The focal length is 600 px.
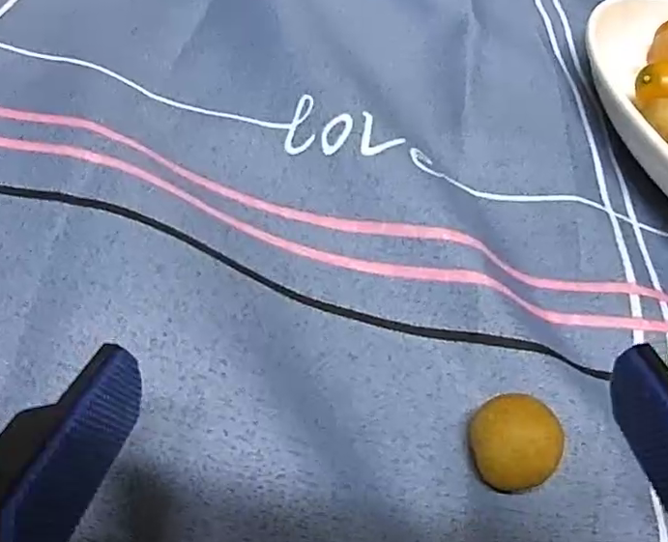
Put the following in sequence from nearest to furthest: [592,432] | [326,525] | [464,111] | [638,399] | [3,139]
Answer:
[638,399] → [326,525] → [592,432] → [3,139] → [464,111]

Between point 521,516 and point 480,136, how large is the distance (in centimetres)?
15.3

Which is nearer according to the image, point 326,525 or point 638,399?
point 638,399

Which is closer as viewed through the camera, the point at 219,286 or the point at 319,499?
the point at 319,499

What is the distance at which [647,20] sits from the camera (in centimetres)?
30.4

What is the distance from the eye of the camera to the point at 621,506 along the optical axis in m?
0.155

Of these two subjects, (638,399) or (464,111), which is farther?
(464,111)

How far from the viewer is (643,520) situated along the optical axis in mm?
152

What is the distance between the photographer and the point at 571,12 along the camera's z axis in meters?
0.342

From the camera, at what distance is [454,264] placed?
0.195 m

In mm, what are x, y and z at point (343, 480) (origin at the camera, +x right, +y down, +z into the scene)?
(2, 56, 150)

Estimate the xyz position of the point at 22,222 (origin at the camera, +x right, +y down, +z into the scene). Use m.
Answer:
(-0.101, -0.012, 0.174)

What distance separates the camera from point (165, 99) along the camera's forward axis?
0.226m

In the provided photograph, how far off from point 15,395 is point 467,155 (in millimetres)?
187

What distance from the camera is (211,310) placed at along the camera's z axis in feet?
0.559

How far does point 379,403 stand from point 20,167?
0.467ft

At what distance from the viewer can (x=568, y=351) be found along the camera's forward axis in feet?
0.604

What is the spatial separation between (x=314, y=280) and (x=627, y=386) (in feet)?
0.346

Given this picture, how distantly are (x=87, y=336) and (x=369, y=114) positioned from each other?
13.8cm

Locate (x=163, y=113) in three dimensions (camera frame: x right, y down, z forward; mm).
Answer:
(-67, -60, 220)

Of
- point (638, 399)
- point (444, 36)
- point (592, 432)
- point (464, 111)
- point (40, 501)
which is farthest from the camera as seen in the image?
point (444, 36)

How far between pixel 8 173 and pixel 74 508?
0.461 ft

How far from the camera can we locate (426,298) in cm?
18.9
